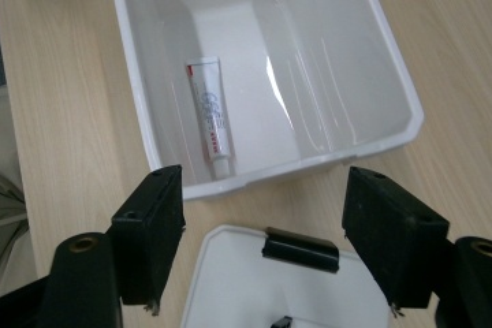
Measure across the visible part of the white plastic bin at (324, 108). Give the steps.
Real size ≈ 17.5 cm
Edges: (135, 104), (397, 47)
Size in pixels = √((397 − 135)² + (104 − 47)²) = 268 px
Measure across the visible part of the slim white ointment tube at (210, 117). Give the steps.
Real size ≈ 2.8 cm
Edges: (199, 119), (225, 116)
Size in pixels = √((225 − 199)² + (119 − 116)²) = 26 px
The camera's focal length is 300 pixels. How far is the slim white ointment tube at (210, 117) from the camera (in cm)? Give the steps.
Depth = focal length × real size ÷ size in pixels = 300 × 2.8 ÷ 26 = 32.3 cm
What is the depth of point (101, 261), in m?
0.061
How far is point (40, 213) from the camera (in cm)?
29.6
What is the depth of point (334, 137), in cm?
32.3
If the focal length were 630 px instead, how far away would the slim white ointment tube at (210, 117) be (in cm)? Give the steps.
Depth = focal length × real size ÷ size in pixels = 630 × 2.8 ÷ 26 = 67.8 cm
